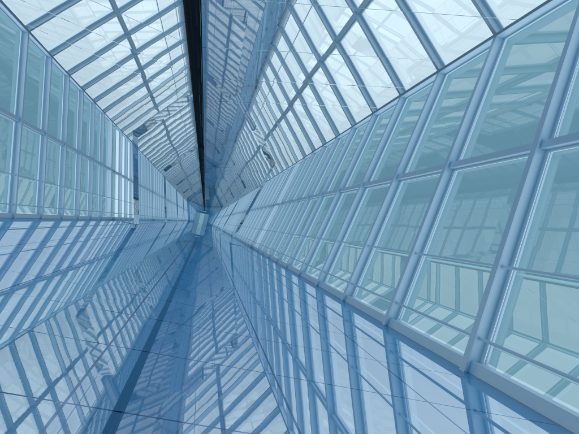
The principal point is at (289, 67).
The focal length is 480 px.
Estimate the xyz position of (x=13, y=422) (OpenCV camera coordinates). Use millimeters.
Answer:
(-980, 1261, 1702)

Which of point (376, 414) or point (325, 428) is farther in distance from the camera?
point (376, 414)

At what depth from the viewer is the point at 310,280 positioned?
1061 cm

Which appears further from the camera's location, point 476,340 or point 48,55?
point 48,55

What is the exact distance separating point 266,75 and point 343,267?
1660 cm

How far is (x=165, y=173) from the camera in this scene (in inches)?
1731

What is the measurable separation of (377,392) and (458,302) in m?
33.4

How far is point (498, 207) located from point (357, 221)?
57.3 ft

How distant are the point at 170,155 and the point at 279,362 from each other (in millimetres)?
25933

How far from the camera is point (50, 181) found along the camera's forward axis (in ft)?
89.4

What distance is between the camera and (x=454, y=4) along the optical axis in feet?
21.7

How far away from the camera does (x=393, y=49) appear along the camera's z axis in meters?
8.37

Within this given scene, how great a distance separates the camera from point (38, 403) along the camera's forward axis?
189 cm

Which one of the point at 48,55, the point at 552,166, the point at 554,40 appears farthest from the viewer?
the point at 554,40

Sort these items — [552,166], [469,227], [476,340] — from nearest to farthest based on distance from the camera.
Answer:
[476,340] < [469,227] < [552,166]

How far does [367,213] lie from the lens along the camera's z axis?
25.8 metres

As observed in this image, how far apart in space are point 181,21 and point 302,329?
4609mm

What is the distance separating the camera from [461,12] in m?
6.86

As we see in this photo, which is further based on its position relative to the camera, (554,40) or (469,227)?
(554,40)

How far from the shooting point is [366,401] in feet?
9.15

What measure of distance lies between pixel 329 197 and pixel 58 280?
2216cm

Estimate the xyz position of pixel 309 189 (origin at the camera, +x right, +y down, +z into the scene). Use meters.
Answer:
(1.21, 7.31, 28.75)

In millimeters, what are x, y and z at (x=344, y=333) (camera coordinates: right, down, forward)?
(560, 2725, 4915)
